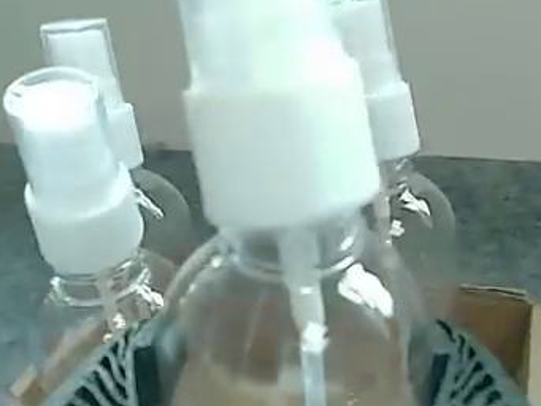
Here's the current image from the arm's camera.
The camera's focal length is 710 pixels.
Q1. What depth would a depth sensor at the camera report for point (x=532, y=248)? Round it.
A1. 31 centimetres

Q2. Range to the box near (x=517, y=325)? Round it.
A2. 23 centimetres

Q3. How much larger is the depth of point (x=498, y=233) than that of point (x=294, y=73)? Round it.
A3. 24 centimetres

